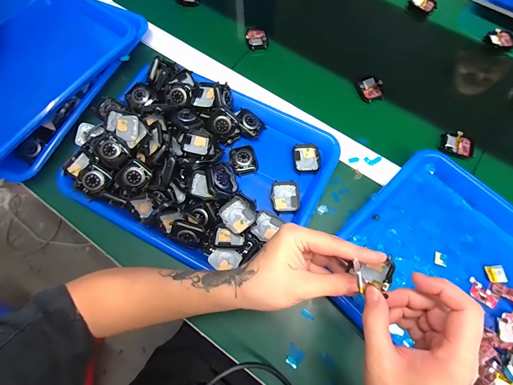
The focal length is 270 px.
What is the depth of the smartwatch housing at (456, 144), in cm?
42.1
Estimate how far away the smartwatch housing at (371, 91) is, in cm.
45.3
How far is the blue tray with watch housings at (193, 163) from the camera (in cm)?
37.9
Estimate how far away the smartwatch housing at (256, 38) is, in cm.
49.2
